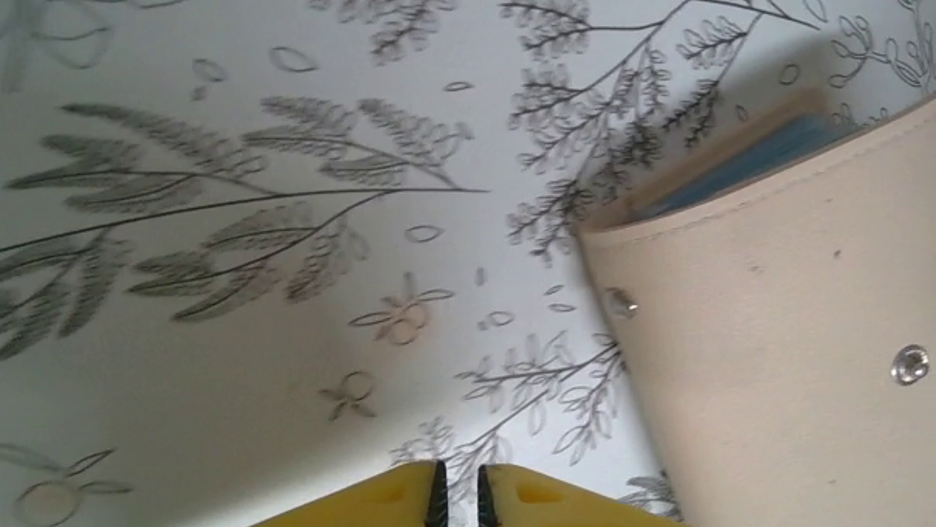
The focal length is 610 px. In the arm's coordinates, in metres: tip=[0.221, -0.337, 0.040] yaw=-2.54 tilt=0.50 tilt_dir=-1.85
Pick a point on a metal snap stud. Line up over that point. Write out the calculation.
Metal snap stud: at (908, 368)
Going straight down, the gripper lands at: (410, 430)
Error right in the image ~ 0.100 m
Error up in the image ~ 0.008 m
Image right, in the arm's axes = (cos(yaw), sin(yaw)) = (cos(-2.54), sin(-2.54)) = (-0.824, -0.566)
Image up, in the arm's axes = (-sin(yaw), cos(yaw)) = (0.566, -0.824)
Move = error right * image right + error up * image up = 0.100 * (-0.824, -0.566) + 0.008 * (0.566, -0.824) = (-0.078, -0.063) m
Goal = tip + move = (0.221, -0.337) + (-0.078, -0.063) = (0.143, -0.400) m
Length of the move = sqrt((-0.078)**2 + (-0.063)**2) = 0.100 m
Lined up before moving (within 0.02 m)? 0.100 >= 0.02, so no
